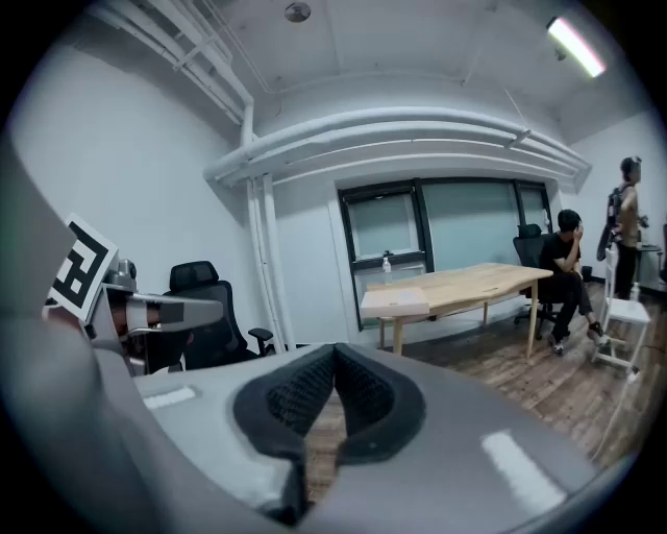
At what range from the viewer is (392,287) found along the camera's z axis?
120.3 centimetres

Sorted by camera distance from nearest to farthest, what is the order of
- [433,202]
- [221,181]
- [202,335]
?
1. [202,335]
2. [221,181]
3. [433,202]

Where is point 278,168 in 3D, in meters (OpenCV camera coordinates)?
(-0.574, -1.017, 1.423)

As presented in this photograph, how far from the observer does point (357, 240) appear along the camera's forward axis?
6.149ft

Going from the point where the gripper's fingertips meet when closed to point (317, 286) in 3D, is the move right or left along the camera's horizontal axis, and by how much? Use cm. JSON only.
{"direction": "left", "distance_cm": 17.3}

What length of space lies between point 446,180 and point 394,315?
1931mm

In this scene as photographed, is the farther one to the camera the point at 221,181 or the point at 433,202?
the point at 433,202

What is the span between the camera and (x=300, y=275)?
5.422 feet

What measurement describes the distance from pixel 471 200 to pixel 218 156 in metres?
3.085

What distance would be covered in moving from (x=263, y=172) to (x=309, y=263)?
1.023 m

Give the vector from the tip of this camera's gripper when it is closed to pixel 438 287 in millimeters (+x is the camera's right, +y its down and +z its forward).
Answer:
(721, 88, 861)

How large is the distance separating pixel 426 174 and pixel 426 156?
0.733 ft

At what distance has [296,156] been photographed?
1.223 m

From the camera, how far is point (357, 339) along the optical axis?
1.662 meters

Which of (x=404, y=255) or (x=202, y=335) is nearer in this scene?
(x=202, y=335)

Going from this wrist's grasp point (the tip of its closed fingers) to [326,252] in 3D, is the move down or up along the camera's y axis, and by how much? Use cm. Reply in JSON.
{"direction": "up", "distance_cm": 19.5}

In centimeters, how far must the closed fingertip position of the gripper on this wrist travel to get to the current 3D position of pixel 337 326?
166.3

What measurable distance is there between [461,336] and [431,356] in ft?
1.598

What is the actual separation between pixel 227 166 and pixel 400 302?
1.699 meters

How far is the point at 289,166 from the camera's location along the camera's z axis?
4.676 feet

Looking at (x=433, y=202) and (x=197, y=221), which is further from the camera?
(x=433, y=202)

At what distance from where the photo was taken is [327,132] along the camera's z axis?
111.2 centimetres

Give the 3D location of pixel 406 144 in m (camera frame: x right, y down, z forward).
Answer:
(0.716, -1.210, 1.245)

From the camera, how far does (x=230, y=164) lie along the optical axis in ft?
3.577

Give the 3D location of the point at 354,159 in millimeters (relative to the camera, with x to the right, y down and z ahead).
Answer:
(212, -1120, 1444)

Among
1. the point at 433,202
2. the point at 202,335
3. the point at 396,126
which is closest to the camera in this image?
the point at 202,335

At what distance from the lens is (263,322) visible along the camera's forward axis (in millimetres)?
1851
